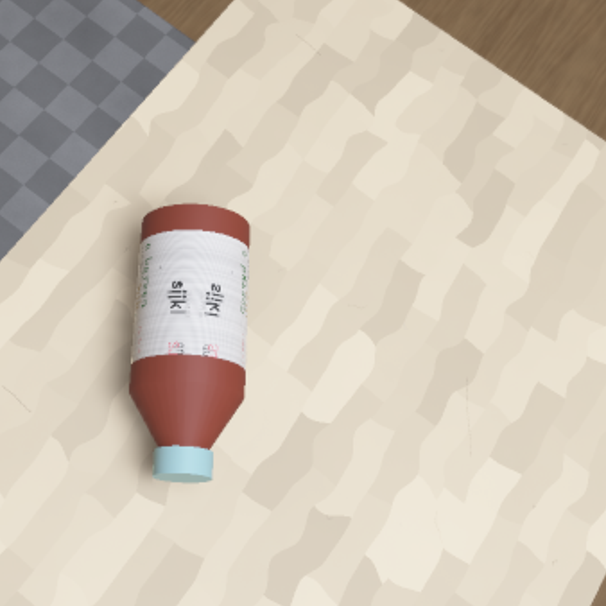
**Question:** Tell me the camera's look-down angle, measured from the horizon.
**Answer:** 67°

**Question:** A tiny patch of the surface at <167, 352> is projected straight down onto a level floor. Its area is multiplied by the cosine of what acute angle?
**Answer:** 28°

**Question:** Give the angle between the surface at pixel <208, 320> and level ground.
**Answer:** 11°

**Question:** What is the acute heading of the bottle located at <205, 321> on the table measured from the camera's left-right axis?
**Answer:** 89°

